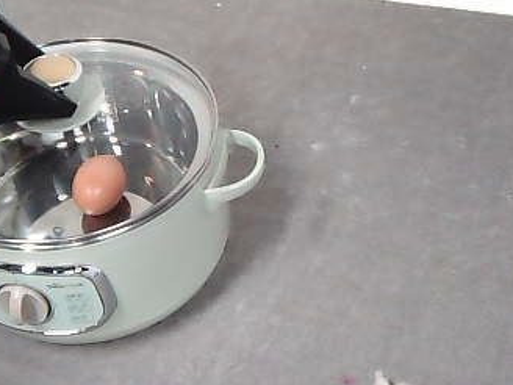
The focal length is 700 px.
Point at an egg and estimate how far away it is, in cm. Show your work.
Position in the image: (100, 177)
Edges: (99, 155), (99, 215)
Span in the image = 215 - 155 = 60 px
Actual span ≈ 5.0 cm
Depth = focal length * actual span / span in the image = 700 * 5.0 / 60 = 58.3 cm
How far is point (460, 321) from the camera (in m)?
0.555
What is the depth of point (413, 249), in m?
0.606
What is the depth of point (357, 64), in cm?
77.3
